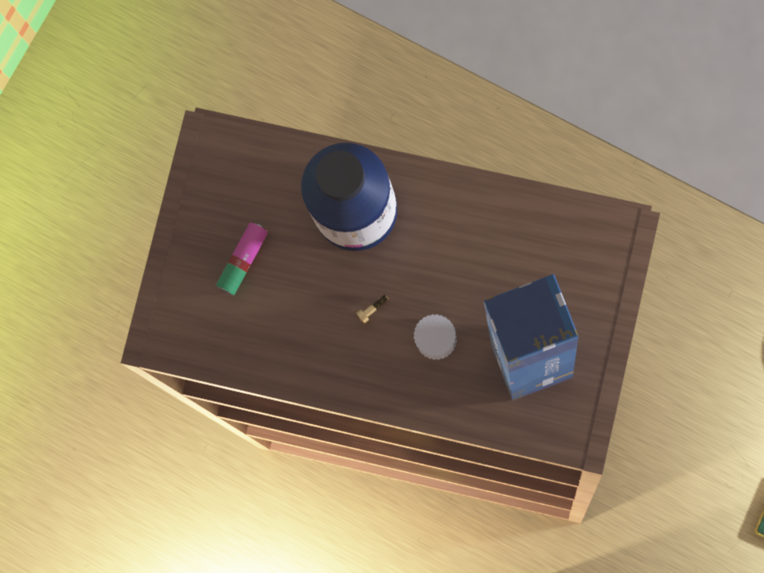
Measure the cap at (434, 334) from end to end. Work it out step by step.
Actual size ≈ 2.9 cm
Edges: (425, 317), (445, 356)
Size in pixels = √((445 - 425)² + (356 - 317)²) = 44 px
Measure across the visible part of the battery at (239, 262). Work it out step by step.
Actual size ≈ 5.1 cm
Edges: (224, 291), (260, 225)
Size in pixels = √((260 - 224)² + (291 - 225)²) = 75 px
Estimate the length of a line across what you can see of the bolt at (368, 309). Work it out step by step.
Actual size ≈ 2.4 cm
Edges: (360, 319), (384, 294)
Size in pixels = √((384 - 360)² + (319 - 294)²) = 35 px
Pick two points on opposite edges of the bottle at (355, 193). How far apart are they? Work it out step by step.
Actual size ≈ 5.6 cm
Edges: (311, 216), (388, 177)
Size in pixels = √((388 - 311)² + (216 - 177)²) = 86 px
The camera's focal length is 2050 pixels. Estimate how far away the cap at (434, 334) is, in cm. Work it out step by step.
Distance = focal length · actual size / size in pixels = 2050 · 2.9 / 44 = 135.1 cm
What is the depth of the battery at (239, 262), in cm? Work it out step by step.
Distance = focal length · actual size / size in pixels = 2050 · 5.1 / 75 = 139.4 cm
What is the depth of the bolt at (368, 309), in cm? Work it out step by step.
Distance = focal length · actual size / size in pixels = 2050 · 2.4 / 35 = 140.6 cm
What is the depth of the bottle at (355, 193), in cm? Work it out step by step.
Distance = focal length · actual size / size in pixels = 2050 · 5.6 / 86 = 133.5 cm
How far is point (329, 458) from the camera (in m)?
2.086
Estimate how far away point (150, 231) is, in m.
2.151
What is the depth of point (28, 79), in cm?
218.7
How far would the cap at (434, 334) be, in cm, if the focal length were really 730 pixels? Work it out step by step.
Distance = focal length · actual size / size in pixels = 730 · 2.9 / 44 = 48.1 cm
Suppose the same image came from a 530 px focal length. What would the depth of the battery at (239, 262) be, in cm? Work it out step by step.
Distance = focal length · actual size / size in pixels = 530 · 5.1 / 75 = 36.0 cm
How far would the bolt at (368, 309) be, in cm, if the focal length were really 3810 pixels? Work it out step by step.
Distance = focal length · actual size / size in pixels = 3810 · 2.4 / 35 = 261.3 cm
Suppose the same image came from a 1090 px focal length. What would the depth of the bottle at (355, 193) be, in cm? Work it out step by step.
Distance = focal length · actual size / size in pixels = 1090 · 5.6 / 86 = 71.0 cm
